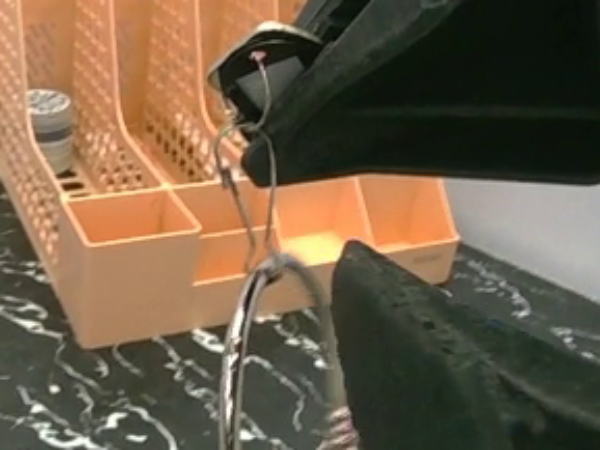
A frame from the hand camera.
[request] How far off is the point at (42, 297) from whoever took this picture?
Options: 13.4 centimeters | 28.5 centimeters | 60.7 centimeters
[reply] 60.7 centimeters
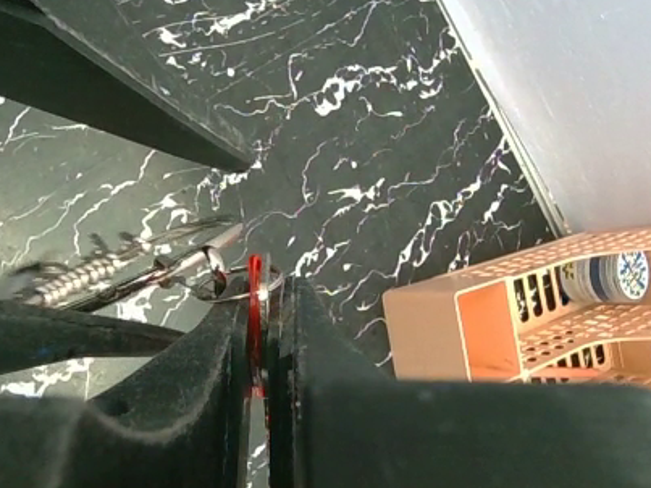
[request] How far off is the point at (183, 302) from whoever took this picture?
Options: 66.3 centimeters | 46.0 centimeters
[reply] 46.0 centimeters
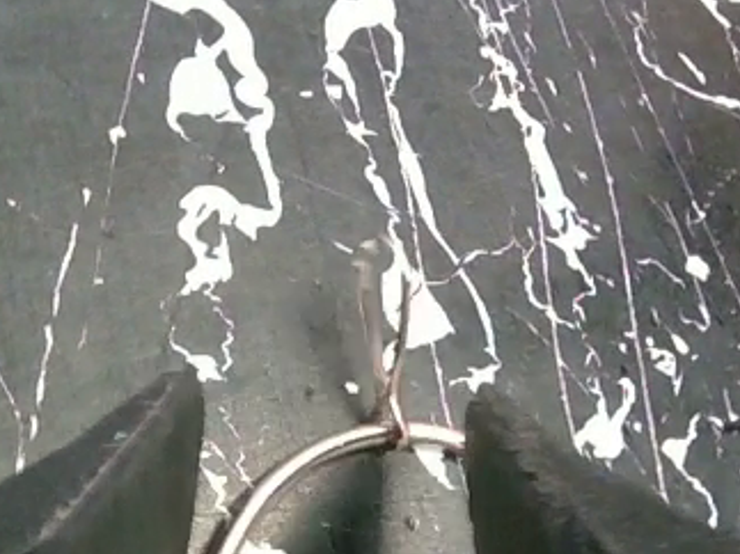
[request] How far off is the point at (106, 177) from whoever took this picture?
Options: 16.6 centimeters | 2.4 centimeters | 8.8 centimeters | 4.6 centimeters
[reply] 16.6 centimeters
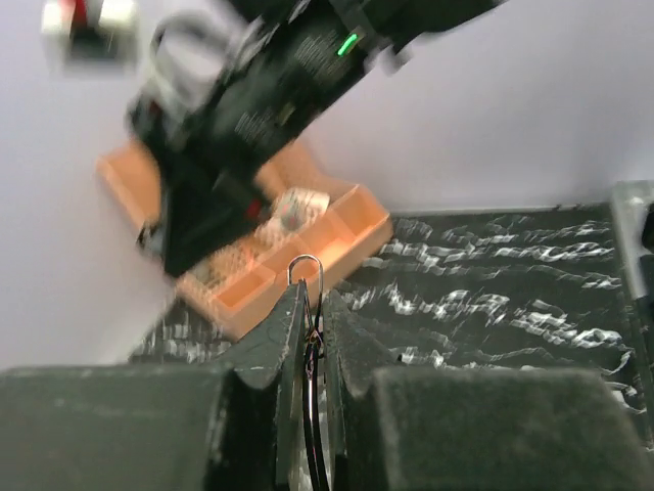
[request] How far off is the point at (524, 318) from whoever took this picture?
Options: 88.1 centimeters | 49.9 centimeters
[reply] 49.9 centimeters
